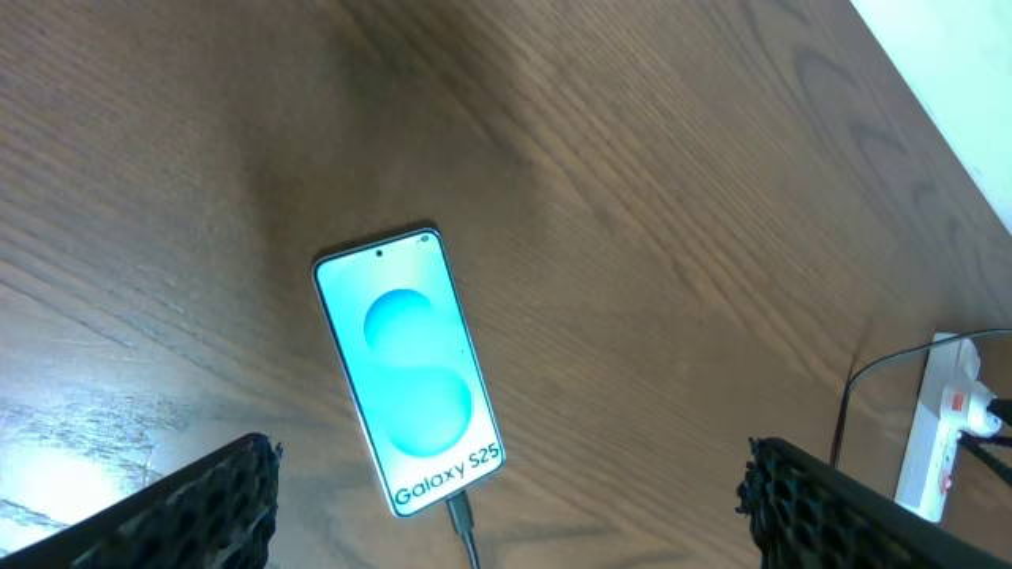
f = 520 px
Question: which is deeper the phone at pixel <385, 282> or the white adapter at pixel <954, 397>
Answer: white adapter

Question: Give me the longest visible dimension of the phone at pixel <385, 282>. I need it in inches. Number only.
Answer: 6

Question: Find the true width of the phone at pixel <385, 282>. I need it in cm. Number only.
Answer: 7

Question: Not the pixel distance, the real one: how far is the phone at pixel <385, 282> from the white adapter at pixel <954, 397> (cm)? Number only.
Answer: 61

